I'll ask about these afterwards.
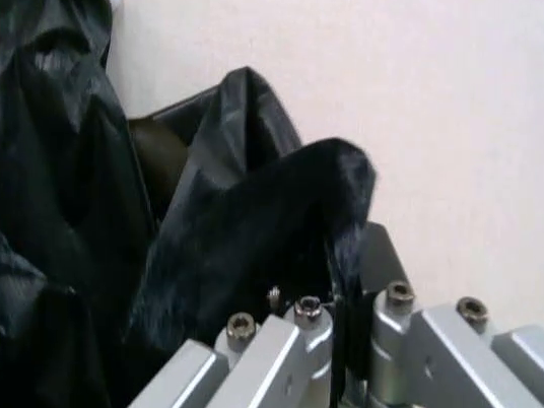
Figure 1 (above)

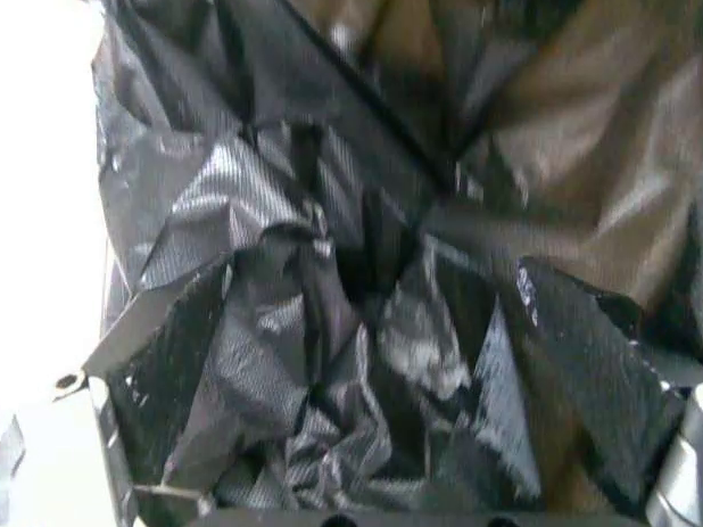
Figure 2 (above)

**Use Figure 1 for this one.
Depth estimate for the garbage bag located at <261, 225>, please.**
4.2 inches

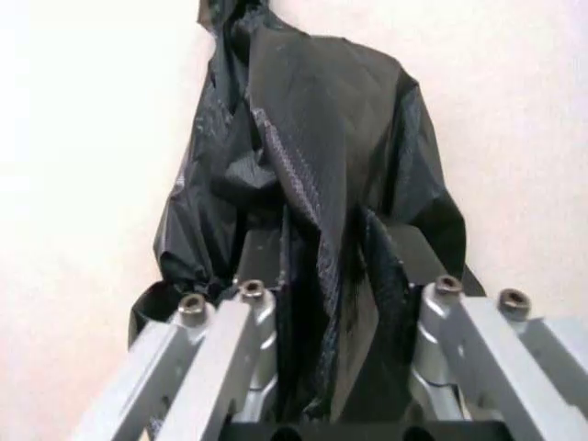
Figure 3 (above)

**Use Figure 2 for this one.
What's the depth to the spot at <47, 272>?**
8.4 inches

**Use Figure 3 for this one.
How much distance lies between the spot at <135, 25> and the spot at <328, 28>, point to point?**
7.5 inches

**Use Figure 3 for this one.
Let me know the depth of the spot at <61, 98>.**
12.8 inches

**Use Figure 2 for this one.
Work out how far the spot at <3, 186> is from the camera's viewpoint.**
7.8 inches

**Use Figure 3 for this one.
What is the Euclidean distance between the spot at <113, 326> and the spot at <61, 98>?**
8.3 inches

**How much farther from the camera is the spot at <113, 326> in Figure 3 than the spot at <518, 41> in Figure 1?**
6.0 inches

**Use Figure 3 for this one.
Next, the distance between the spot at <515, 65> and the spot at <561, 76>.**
1.3 inches

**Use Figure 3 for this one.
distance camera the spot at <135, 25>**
11.4 inches

